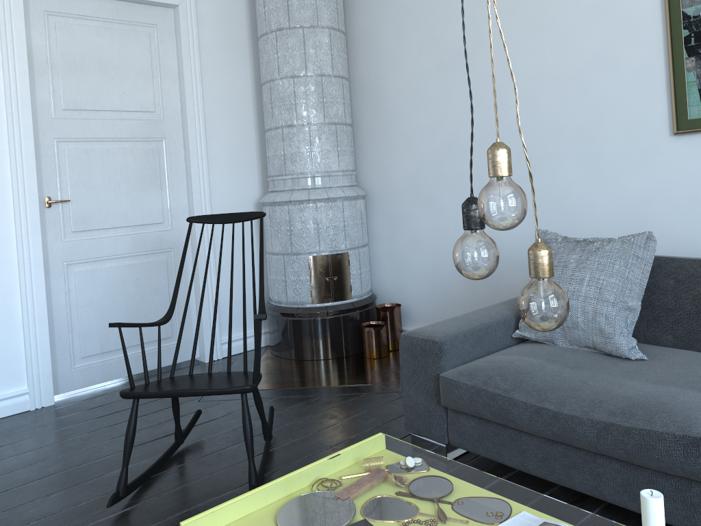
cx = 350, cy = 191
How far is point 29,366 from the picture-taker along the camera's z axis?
328cm

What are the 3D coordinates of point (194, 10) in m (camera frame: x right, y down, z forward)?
(-1.04, -1.20, 4.01)

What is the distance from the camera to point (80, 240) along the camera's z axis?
3.56 metres

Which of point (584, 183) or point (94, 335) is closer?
point (584, 183)

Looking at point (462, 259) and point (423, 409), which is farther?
point (423, 409)

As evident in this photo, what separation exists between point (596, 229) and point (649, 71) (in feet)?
2.59

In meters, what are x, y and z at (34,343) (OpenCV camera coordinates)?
(-1.73, 0.83, 3.30)

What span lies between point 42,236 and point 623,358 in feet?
9.94

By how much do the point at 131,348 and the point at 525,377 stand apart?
2567 mm

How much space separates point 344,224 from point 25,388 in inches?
80.1

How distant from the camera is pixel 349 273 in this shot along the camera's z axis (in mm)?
3922

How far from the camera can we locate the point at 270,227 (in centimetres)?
400

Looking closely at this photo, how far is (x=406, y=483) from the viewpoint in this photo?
10376mm

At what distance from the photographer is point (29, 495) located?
7.59 feet

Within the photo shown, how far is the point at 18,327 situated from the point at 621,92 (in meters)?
3.35

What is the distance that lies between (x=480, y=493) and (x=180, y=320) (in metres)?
8.49

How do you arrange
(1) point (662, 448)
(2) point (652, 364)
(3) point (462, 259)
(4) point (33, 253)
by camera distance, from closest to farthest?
(3) point (462, 259) < (1) point (662, 448) < (2) point (652, 364) < (4) point (33, 253)

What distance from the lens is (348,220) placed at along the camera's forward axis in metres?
3.93

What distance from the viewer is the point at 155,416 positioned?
10.0 feet

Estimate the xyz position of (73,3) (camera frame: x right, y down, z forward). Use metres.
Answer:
(-1.65, -1.12, 3.58)

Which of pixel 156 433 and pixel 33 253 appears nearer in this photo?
pixel 156 433

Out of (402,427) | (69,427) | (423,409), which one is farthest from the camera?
(69,427)

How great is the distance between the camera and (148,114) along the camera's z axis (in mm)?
3865
